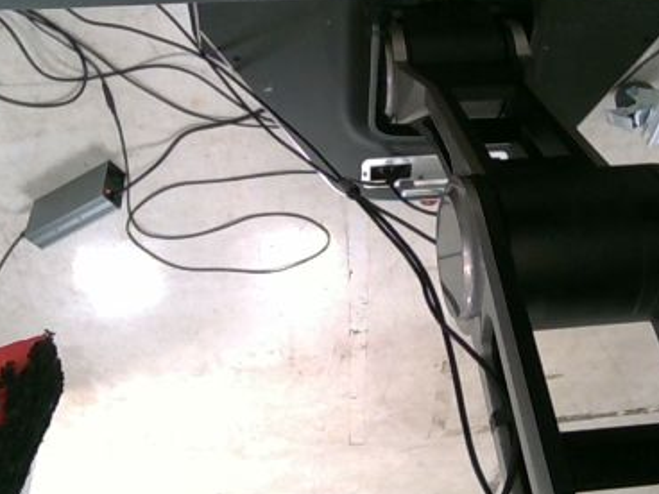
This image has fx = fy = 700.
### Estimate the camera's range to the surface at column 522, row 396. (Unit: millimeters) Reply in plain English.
The surface at column 522, row 396 appears at a camera distance of 409mm.

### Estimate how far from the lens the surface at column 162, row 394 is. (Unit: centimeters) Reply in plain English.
Seen from the camera, the surface at column 162, row 394 lies at a depth of 188.5cm.

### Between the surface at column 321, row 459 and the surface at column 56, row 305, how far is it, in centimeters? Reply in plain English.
Measured in 3D, the distance from the surface at column 56, row 305 to the surface at column 321, row 459 is 104.0cm.

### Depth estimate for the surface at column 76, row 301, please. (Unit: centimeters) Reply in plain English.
The range from the camera to the surface at column 76, row 301 is 158.3cm.

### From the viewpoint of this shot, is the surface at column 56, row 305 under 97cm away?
No.

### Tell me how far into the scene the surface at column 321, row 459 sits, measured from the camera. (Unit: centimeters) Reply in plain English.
Along the camera's viewing axis, the surface at column 321, row 459 is 225.4cm out.

